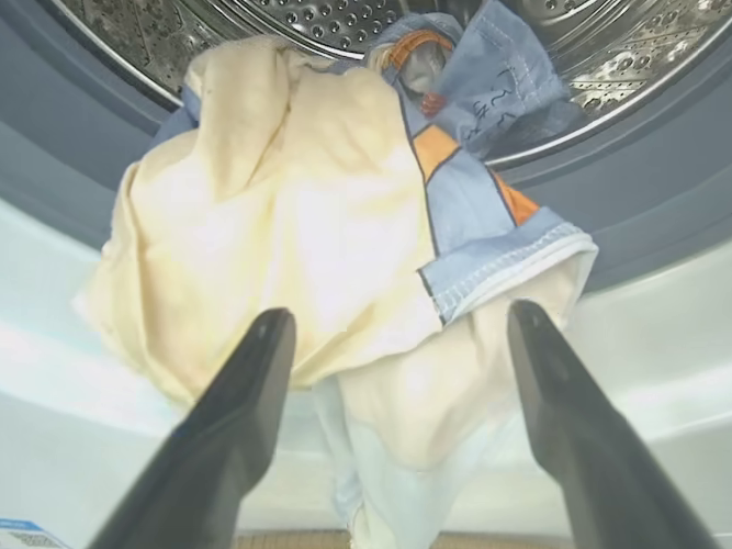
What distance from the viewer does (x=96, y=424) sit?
233 mm

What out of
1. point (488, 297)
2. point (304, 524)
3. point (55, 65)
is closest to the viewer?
point (488, 297)

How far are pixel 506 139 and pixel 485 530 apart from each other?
19.6 centimetres

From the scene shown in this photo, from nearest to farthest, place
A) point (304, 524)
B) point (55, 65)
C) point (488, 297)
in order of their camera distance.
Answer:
point (488, 297), point (55, 65), point (304, 524)

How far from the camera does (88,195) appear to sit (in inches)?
7.18

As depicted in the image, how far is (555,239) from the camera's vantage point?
0.156 meters

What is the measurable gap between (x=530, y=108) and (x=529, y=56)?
0.076 feet

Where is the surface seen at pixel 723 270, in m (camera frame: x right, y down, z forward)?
(0.111, -0.001, 0.160)

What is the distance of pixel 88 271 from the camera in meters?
0.187

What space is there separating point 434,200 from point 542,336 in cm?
8.5

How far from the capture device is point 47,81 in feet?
0.621

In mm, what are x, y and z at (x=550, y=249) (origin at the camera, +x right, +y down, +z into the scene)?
(54, -7, 154)

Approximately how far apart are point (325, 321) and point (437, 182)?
0.181 feet

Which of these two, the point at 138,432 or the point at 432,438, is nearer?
the point at 432,438

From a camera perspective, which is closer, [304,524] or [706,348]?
[706,348]

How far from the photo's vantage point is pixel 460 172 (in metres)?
0.169

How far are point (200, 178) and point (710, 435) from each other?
205 mm

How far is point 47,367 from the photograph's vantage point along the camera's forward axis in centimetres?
22.1

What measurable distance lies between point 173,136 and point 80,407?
4.65 inches

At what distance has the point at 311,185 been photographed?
0.170 metres

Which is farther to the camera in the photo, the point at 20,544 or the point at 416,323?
the point at 20,544

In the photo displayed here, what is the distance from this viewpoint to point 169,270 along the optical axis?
16.0 cm

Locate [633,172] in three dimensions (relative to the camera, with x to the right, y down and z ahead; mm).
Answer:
(91, -34, 176)
